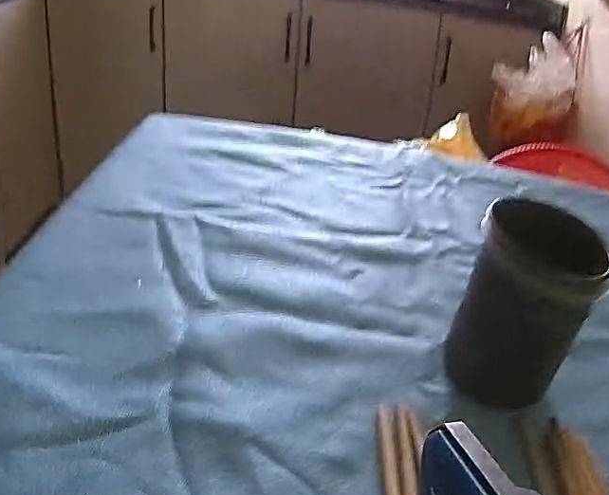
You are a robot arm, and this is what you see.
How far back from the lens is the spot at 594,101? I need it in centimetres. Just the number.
120.0
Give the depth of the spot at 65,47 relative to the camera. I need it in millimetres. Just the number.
1525
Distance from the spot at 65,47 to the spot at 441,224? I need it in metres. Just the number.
1.409
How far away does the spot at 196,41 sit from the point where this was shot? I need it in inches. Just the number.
59.1
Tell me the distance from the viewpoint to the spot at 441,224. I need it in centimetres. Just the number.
51.2
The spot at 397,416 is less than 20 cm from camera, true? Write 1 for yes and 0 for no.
0
